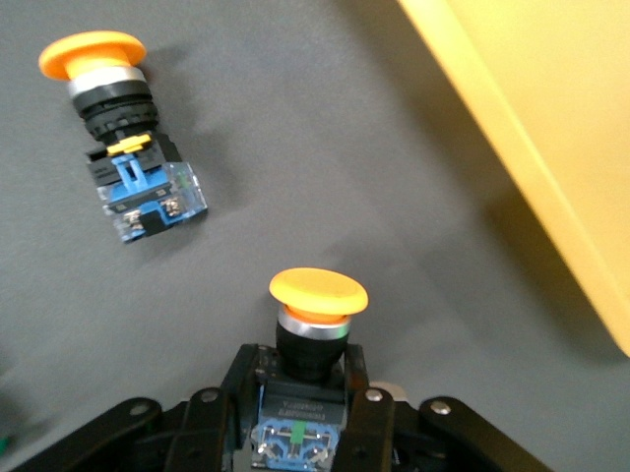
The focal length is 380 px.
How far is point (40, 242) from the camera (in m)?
0.182
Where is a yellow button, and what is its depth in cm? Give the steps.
Location: (307, 289)
Edges: (269, 288), (368, 295)
Size in the image = sqrt((368 - 269)^2 + (295 - 288)^2) = 99 px
Real size ≈ 3.9 cm
Depth = focal length * real size / size in the image = 380 * 3.9 / 99 = 15.0 cm
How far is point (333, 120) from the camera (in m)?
0.183
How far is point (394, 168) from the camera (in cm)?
19.0
